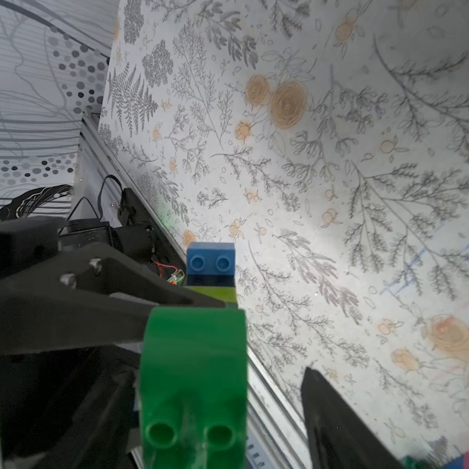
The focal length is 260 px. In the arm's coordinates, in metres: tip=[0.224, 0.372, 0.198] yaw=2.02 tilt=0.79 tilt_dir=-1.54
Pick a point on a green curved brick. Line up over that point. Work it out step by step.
Green curved brick: at (202, 370)
Going straight down, the gripper lands at: (363, 268)
Gap right in the image ~ 0.012 m, ignoring height (the point only appears left of the landing spot because of the viewpoint)
Gap up in the image ~ 0.021 m, ignoring height (the point only appears below the landing spot because of the viewpoint)
Image right, in the arm's axes = (cos(yaw), sin(yaw)) = (cos(2.02), sin(2.02)) = (-0.434, 0.901)
Image up, in the arm's axes = (-sin(yaw), cos(yaw)) = (-0.901, -0.434)
Move = gap right * image right + gap up * image up = 0.012 * (-0.434, 0.901) + 0.021 * (-0.901, -0.434) = (-0.024, 0.002) m
Target = tip + move = (0.224, 0.372) + (-0.024, 0.002) = (0.200, 0.374) m
Length of the move = sqrt((-0.024)**2 + 0.002**2) = 0.024 m
Lined up before the move (within 0.02 m)? 0.024 >= 0.02, so no
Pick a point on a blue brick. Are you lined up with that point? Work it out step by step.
Blue brick: at (210, 256)
Going straight down, the gripper lands at: (363, 268)
Gap right in the image ~ -0.046 m
Gap up in the image ~ 0.028 m
Image right, in the arm's axes = (cos(yaw), sin(yaw)) = (cos(2.02), sin(2.02)) = (-0.434, 0.901)
Image up, in the arm's axes = (-sin(yaw), cos(yaw)) = (-0.901, -0.434)
Move = gap right * image right + gap up * image up = -0.046 * (-0.434, 0.901) + 0.028 * (-0.901, -0.434) = (-0.005, -0.054) m
Target = tip + move = (0.224, 0.372) + (-0.005, -0.054) = (0.219, 0.318) m
Length of the move = sqrt((-0.005)**2 + (-0.054)**2) = 0.054 m
Lined up (within 0.02 m)? 0.054 >= 0.02, so no
